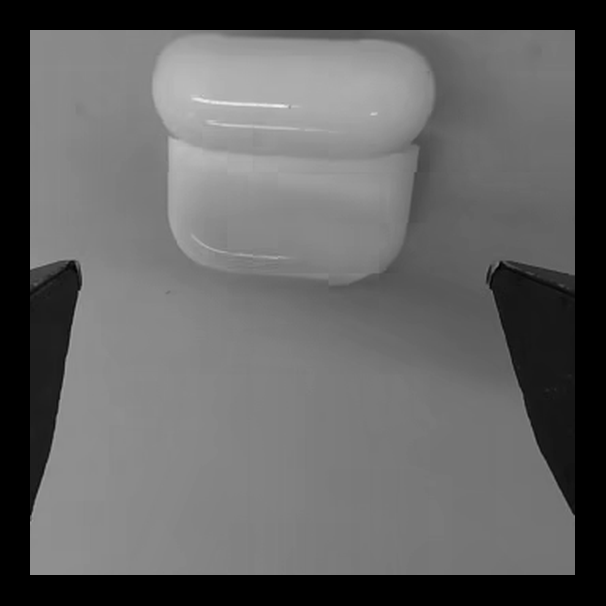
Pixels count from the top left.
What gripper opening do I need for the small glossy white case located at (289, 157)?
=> Looks like 0.045 meters.
